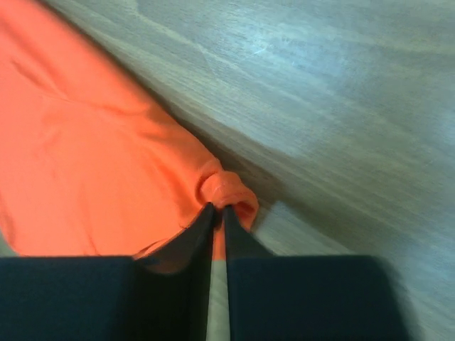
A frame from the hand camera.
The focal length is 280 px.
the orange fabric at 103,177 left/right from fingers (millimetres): left: 101
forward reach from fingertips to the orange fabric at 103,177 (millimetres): 69
